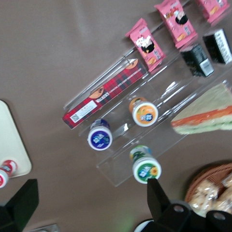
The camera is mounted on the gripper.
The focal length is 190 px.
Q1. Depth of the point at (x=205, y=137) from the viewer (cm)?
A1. Close to 62.6cm.

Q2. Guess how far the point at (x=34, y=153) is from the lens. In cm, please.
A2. Close to 60.5cm.

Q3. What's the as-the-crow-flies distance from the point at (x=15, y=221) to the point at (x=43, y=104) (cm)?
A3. That's roughly 50.1cm.

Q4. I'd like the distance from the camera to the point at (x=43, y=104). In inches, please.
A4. I'd say 22.2in.

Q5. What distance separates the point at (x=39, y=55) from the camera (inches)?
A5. Depth: 20.8in.

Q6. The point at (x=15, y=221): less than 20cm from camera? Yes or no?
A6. Yes.

